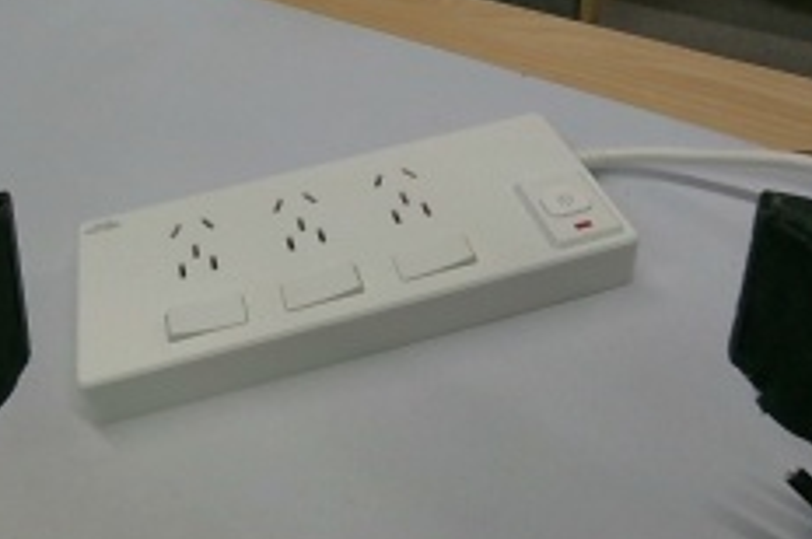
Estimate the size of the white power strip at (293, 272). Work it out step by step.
Real size: about 20.7 cm
Edge pixels: (79, 326), (602, 195)
Size in pixels = sqrt((602 - 79)^2 + (326 - 195)^2) = 539 px
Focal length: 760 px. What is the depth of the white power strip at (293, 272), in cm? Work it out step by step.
Distance from the camera = focal length * real size / size in pixels = 760 * 20.7 / 539 = 29.2 cm
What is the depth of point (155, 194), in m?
0.37
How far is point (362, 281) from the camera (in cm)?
28.4
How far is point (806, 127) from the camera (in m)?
0.38
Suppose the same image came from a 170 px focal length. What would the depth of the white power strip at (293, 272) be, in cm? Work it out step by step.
Distance from the camera = focal length * real size / size in pixels = 170 * 20.7 / 539 = 6.5 cm
